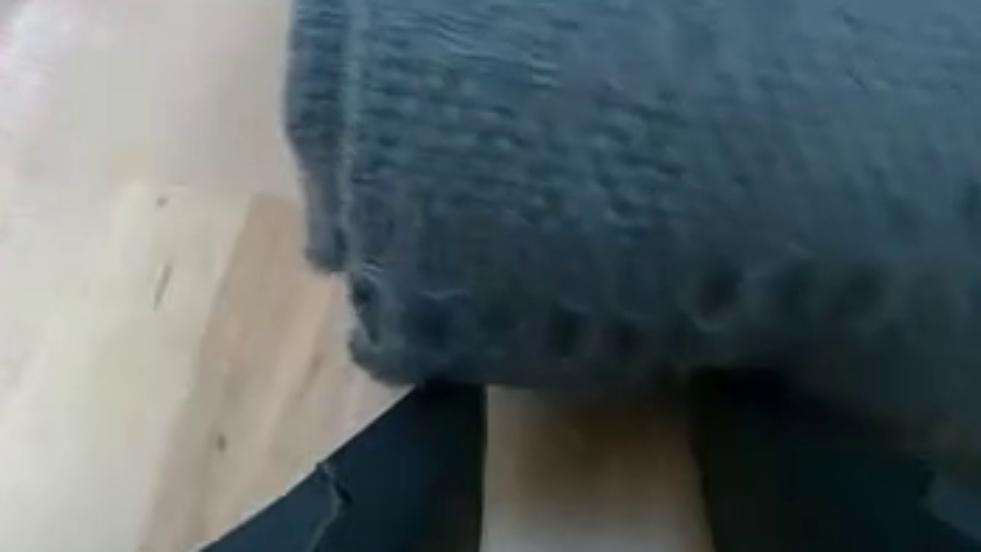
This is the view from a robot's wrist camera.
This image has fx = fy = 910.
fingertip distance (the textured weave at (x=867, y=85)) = 4.9cm.
